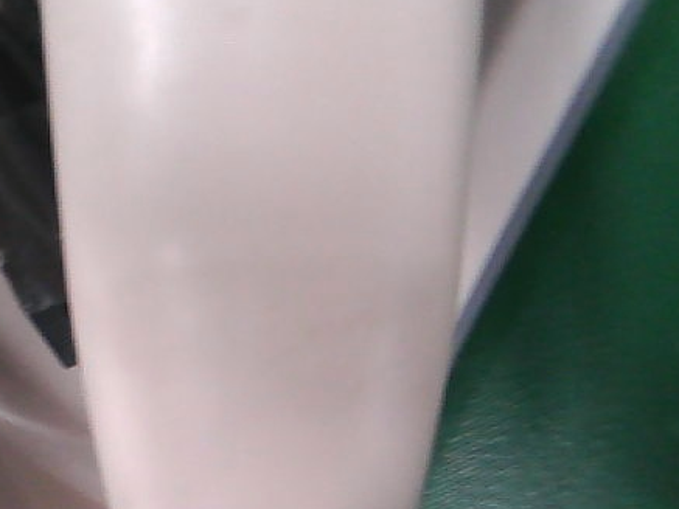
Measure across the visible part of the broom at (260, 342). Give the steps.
Physical size ≈ 4.0 cm
Edges: (76, 342), (451, 342)
Apparent size = 451 - 76 = 375 px
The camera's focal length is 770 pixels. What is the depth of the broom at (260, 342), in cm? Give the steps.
Distance from the camera = focal length · physical size / apparent size = 770 · 4.0 / 375 = 8.2 cm
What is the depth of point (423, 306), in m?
0.079
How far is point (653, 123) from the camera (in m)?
0.163
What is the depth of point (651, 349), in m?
0.174
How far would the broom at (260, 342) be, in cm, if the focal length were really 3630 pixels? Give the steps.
Distance from the camera = focal length · physical size / apparent size = 3630 · 4.0 / 375 = 38.7 cm
